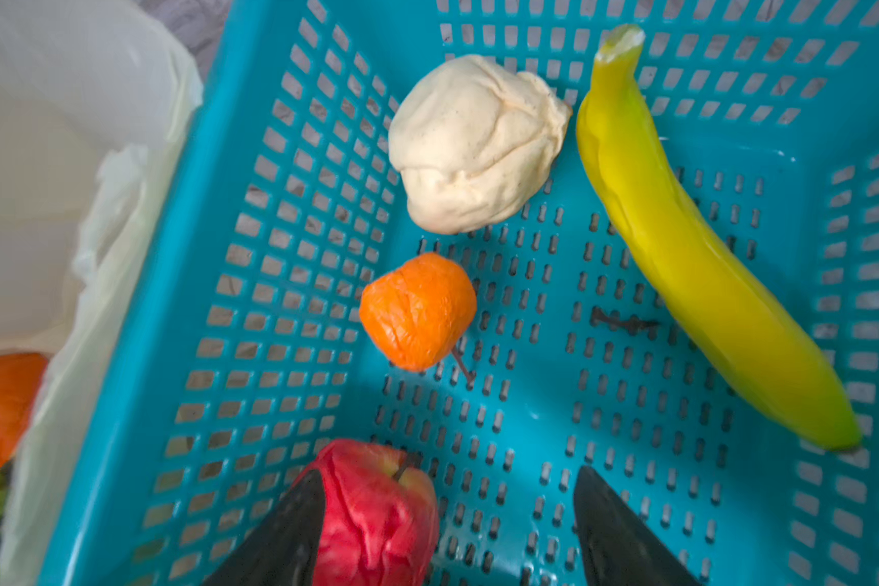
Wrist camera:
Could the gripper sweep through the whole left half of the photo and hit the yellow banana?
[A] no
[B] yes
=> [A]
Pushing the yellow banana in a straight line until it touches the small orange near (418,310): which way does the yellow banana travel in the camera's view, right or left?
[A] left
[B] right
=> [A]
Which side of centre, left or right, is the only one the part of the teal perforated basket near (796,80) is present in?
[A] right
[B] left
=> [A]
